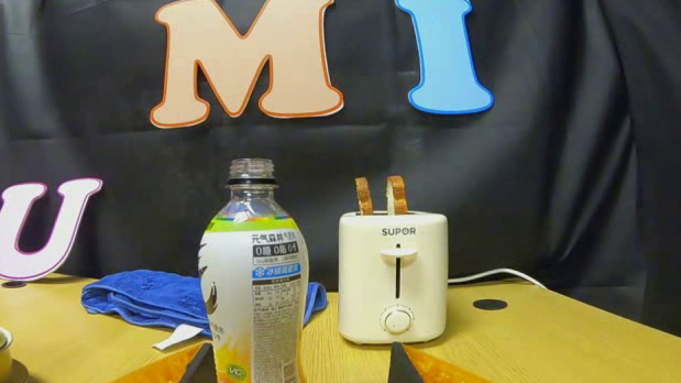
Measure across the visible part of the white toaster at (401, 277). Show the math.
Real size ~ 12.3 cm
Edges: (339, 277), (447, 277)
Apparent size = 447 - 339 = 108 px
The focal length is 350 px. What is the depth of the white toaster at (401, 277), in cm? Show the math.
Distance = focal length * real size / apparent size = 350 * 12.3 / 108 = 39.9 cm
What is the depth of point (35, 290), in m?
0.571
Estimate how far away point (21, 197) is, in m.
0.749
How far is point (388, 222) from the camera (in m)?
0.367
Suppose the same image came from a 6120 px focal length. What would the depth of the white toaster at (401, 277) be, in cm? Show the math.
Distance = focal length * real size / apparent size = 6120 * 12.3 / 108 = 697.0 cm
